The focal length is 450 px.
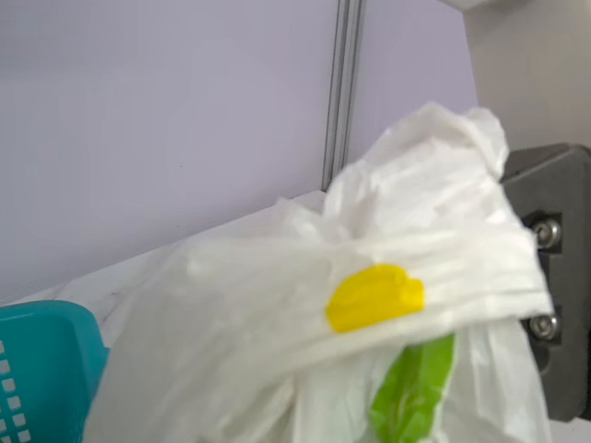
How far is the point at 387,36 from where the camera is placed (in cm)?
73.1

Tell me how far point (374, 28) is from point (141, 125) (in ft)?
1.26

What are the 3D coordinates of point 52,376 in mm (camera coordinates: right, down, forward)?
(-165, 105, 359)

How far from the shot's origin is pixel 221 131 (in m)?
0.67

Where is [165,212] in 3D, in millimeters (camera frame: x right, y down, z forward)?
(-158, -7, 647)

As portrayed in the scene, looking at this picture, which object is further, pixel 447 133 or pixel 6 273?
pixel 6 273

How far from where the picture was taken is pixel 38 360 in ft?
1.17

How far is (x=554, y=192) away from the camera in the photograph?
98mm

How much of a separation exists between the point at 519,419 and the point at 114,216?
0.58 meters

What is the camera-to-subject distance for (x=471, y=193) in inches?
3.30

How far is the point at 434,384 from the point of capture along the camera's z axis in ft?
0.23

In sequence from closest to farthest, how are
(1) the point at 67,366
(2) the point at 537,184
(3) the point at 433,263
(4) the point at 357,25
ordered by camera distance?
(3) the point at 433,263, (2) the point at 537,184, (1) the point at 67,366, (4) the point at 357,25

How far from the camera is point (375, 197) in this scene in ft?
0.27

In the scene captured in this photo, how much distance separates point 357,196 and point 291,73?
26.64 inches

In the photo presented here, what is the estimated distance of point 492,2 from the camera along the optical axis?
0.12 m

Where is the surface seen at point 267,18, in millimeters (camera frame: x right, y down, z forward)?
(-27, -251, 663)

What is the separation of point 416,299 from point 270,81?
2.189 ft

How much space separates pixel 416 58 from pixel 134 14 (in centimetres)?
38.3

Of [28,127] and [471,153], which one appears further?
[28,127]

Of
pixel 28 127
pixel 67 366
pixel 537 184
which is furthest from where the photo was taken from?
pixel 28 127

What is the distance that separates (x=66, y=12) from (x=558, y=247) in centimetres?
51.6

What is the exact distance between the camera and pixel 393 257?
0.07 m

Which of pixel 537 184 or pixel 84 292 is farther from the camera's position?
pixel 84 292
